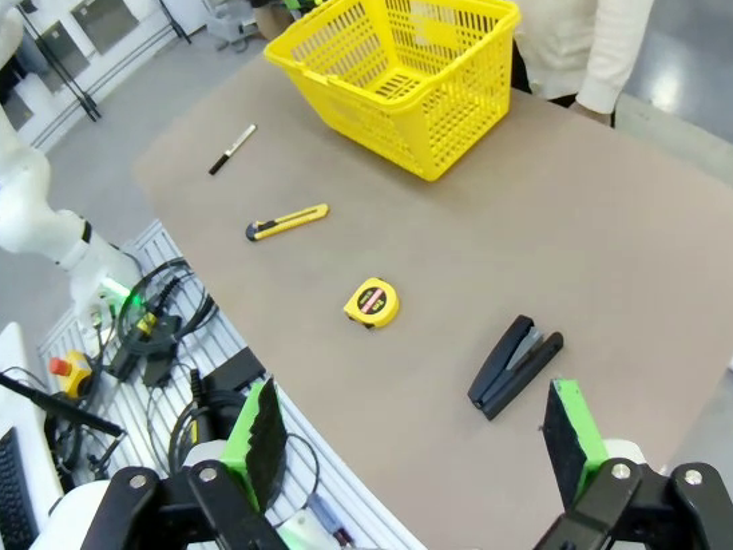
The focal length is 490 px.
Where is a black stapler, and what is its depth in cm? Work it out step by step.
Location: (525, 349)
Edge pixels: (493, 348), (529, 381)
Size in pixels = √((529 − 493)² + (381 − 348)²) = 49 px
Physical size ≈ 5.3 cm
Depth = focal length × physical size ÷ size in pixels = 490 × 5.3 ÷ 49 = 53.0 cm
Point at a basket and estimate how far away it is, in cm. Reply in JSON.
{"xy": [400, 62], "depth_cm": 88.8}
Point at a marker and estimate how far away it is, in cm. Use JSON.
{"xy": [242, 138], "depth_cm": 93.1}
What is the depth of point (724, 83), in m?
1.865
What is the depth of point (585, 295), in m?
0.552
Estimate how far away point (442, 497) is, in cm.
46.6
